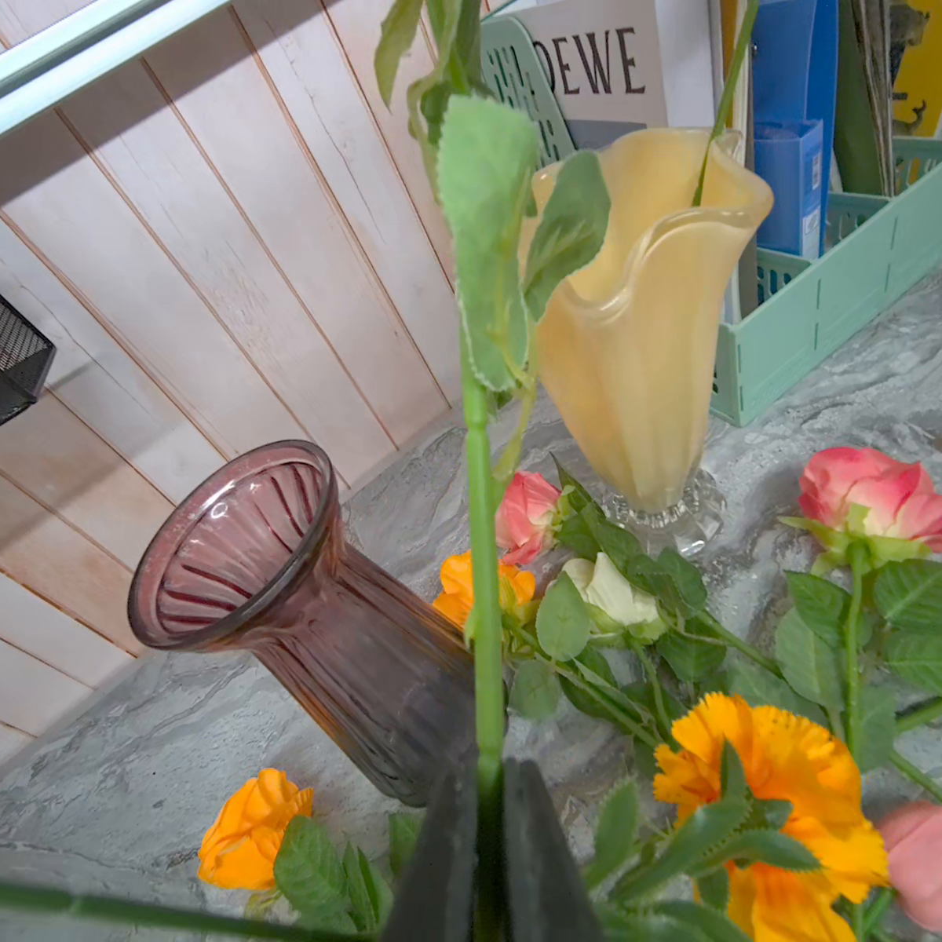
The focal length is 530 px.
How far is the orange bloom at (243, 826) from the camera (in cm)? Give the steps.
True span ≈ 4.1 cm
Edges: (219, 814), (280, 845)
Span in pixels = √((280 - 219)² + (845 - 814)²) = 68 px
Depth = focal length · true span / span in pixels = 530 · 4.1 / 68 = 32.0 cm
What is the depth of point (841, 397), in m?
0.401
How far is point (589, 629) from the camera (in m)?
0.311
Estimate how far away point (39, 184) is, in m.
0.373
